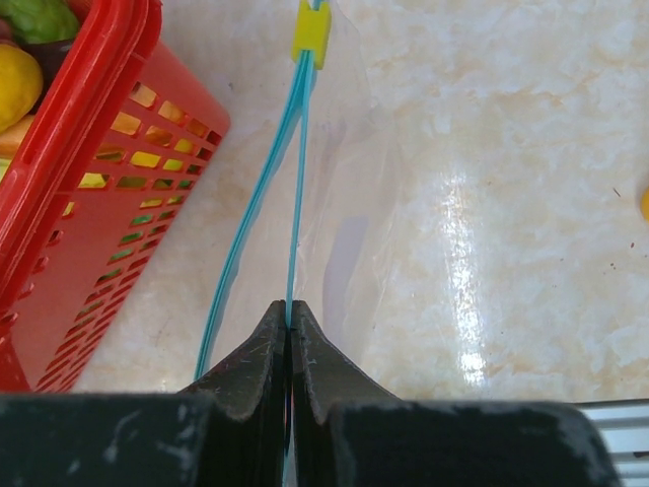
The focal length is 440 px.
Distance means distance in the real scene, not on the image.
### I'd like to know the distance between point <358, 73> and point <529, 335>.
About 0.258 m, straight-line.

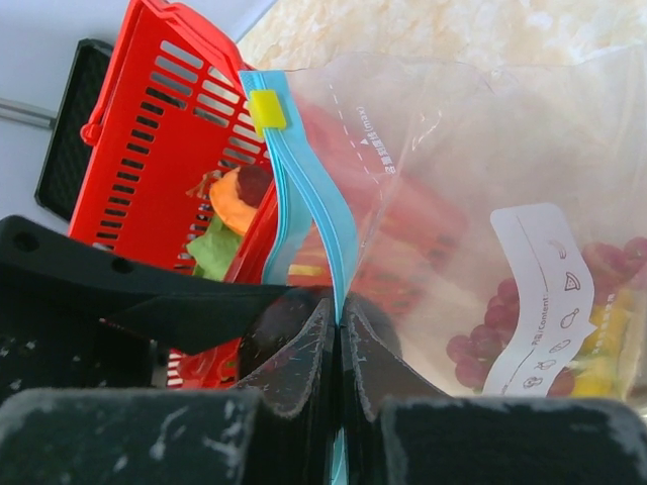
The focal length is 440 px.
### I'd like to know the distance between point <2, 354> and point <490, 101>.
About 0.366 m, straight-line.

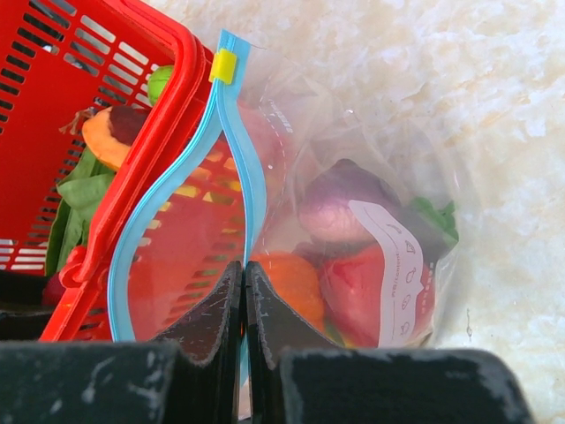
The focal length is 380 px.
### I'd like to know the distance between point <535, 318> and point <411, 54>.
About 0.257 m, straight-line.

